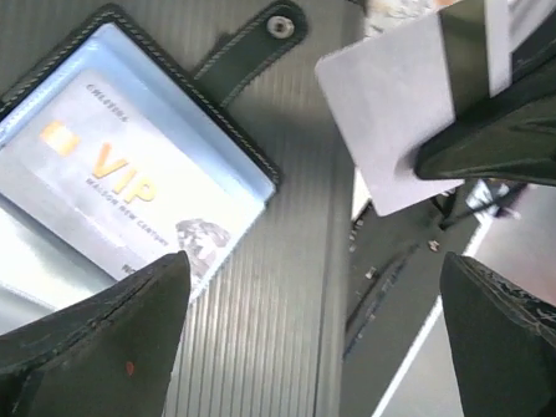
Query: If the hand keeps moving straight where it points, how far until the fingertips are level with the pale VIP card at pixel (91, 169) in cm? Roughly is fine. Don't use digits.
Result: Five centimetres
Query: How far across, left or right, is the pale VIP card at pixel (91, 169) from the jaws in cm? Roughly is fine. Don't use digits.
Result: Left by eight centimetres
